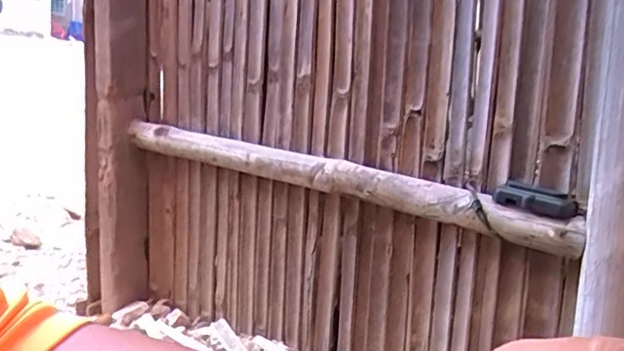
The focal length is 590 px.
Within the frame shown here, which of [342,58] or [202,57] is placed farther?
[202,57]

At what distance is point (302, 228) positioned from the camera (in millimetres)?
1108

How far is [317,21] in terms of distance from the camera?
108.3 cm

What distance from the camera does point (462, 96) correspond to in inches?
39.67

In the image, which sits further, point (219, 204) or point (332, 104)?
point (219, 204)

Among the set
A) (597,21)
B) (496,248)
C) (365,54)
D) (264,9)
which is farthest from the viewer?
(264,9)

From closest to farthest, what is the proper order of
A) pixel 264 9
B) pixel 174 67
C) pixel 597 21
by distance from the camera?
1. pixel 597 21
2. pixel 264 9
3. pixel 174 67

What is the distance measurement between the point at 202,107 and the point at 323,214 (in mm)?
368

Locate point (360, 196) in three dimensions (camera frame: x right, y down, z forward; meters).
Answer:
(0.079, 0.035, 0.965)

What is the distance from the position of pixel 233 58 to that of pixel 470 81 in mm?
474

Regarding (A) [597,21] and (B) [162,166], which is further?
(B) [162,166]

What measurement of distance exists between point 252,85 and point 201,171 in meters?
0.217

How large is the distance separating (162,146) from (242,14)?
1.026 ft

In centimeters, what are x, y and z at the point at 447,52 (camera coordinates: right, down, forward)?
(23.3, -21.2, 101.5)

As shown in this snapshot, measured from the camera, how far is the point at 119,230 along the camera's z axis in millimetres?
1324

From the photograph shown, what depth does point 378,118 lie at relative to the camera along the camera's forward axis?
1013 mm

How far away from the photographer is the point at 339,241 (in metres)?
1.073

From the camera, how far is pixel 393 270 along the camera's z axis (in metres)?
1.044

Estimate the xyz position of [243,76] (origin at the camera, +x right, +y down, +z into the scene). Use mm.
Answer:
(-134, -193, 1157)

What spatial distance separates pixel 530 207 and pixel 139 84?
857 millimetres

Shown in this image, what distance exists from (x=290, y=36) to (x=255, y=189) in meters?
0.300

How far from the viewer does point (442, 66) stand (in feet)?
3.464

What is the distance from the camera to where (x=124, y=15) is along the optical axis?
1.231 metres
